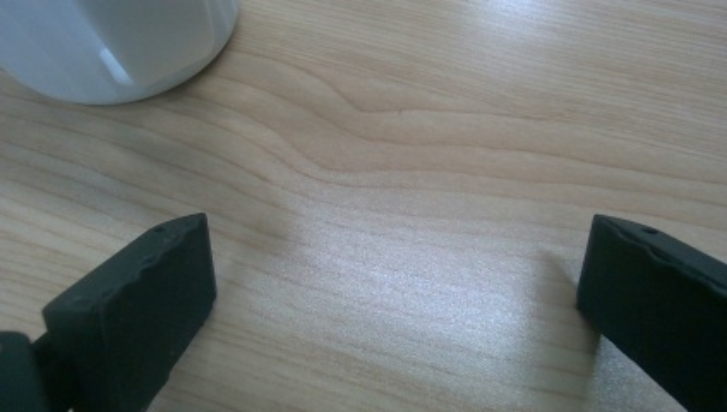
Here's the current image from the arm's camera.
Query: the depth at pixel 450,72?
Result: 13.2 cm.
Query: Find the depth of pixel 42,54.
Result: 10.0 cm.
Query: quick check: pixel 119,59 or pixel 487,23 closer to cam?
Result: Pixel 119,59.
Query: Give me the depth of pixel 102,218.
Result: 10.7 cm.
Query: Work out how far pixel 180,392 is from the camera's viewpoint.
Result: 8.9 cm.
